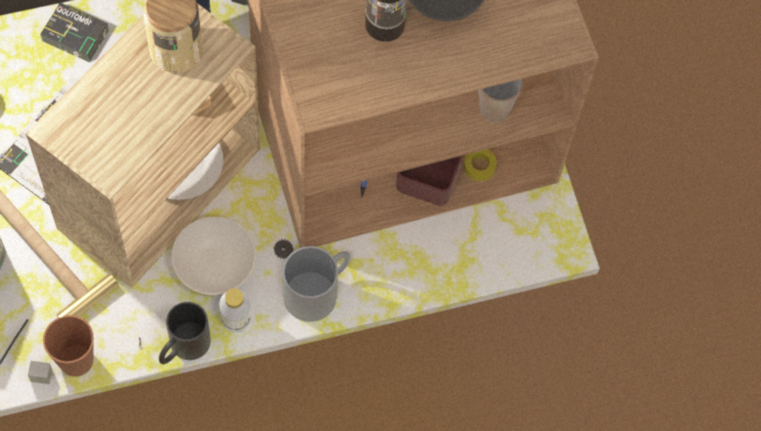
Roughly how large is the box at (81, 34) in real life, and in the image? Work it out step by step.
True size ≈ 10.0 cm
Opposite edges: (49, 20), (99, 43)
Size in pixels = √((99 − 49)² + (43 − 20)²) = 55 px
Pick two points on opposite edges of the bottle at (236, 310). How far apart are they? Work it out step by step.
True size ≈ 4.8 cm
Opposite edges: (220, 310), (249, 310)
Size in pixels = 249 − 220 = 29 px
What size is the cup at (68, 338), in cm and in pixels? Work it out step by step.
True size ≈ 9.7 cm
Opposite edges: (68, 315), (68, 374)
Size in pixels = 374 − 315 = 59 px
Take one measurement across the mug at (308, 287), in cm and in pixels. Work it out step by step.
True size ≈ 12.6 cm
Opposite edges: (298, 319), (321, 249)
Size in pixels = √((321 − 298)² + (319 − 249)²) = 74 px
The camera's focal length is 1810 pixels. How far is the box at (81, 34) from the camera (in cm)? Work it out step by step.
Distance = focal length × true size ÷ size in pixels = 1810 × 10.0 ÷ 55 = 329.1 cm
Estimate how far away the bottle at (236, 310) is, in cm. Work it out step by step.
Distance = focal length × true size ÷ size in pixels = 1810 × 4.8 ÷ 29 = 299.6 cm
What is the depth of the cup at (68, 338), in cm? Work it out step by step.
Distance = focal length × true size ÷ size in pixels = 1810 × 9.7 ÷ 59 = 297.6 cm
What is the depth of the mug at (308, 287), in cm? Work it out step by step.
Distance = focal length × true size ÷ size in pixels = 1810 × 12.6 ÷ 74 = 308.2 cm
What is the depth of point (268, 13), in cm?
270.4
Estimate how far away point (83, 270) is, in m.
3.025
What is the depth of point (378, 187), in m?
3.099
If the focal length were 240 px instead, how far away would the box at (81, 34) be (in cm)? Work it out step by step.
Distance = focal length × true size ÷ size in pixels = 240 × 10.0 ÷ 55 = 43.6 cm
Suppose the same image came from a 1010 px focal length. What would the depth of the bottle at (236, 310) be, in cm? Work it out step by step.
Distance = focal length × true size ÷ size in pixels = 1010 × 4.8 ÷ 29 = 167.2 cm
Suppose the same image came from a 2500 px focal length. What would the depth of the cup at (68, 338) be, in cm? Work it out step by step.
Distance = focal length × true size ÷ size in pixels = 2500 × 9.7 ÷ 59 = 411.0 cm
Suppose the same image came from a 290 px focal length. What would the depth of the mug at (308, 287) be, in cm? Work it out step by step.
Distance = focal length × true size ÷ size in pixels = 290 × 12.6 ÷ 74 = 49.4 cm
